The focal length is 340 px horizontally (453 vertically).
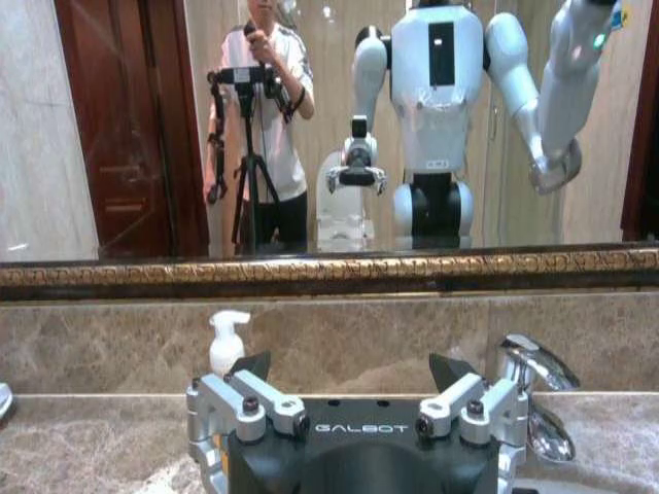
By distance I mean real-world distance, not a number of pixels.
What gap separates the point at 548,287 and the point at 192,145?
5.601 ft

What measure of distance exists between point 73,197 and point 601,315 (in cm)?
133.5

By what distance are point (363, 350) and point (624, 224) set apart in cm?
172.5

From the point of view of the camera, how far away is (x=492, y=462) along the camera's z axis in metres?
0.134

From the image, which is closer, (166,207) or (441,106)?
(441,106)

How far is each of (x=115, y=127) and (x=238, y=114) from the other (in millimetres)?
730

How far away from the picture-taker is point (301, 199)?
160.1cm

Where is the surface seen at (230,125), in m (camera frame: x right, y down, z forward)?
(-0.466, -0.419, 1.516)

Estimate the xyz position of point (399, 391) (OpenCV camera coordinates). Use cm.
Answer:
(10.0, 16.3, 52.1)

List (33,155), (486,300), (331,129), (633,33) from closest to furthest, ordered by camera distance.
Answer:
(486,300) < (33,155) < (633,33) < (331,129)

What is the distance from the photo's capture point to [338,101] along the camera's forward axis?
8.918 ft

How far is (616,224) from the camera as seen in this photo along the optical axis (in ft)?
5.399

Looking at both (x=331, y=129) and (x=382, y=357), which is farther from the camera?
(x=331, y=129)

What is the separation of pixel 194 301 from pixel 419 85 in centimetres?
76.5

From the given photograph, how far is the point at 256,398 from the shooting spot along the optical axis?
16.2cm

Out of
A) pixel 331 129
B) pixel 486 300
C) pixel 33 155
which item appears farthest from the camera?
pixel 331 129

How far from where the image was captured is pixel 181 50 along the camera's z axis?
167.7cm

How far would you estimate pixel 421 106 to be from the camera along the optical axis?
0.974 meters

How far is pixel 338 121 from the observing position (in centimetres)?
262.2

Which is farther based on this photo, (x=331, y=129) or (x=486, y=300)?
(x=331, y=129)

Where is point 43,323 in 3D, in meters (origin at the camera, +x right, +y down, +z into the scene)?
(-0.471, 0.090, 0.549)

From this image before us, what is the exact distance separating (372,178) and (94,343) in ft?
1.889

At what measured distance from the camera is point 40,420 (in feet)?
1.721
